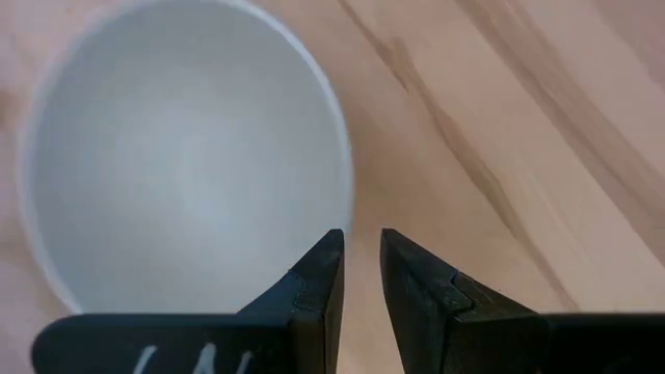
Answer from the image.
pixel <200, 81> distance from lens (centimeters): 17
pixel <373, 349> depth from viewpoint (centimeters): 19
measured depth of pixel <196, 303> (centimeters): 17
viewer distance to pixel <614, 236> (centimeters): 16
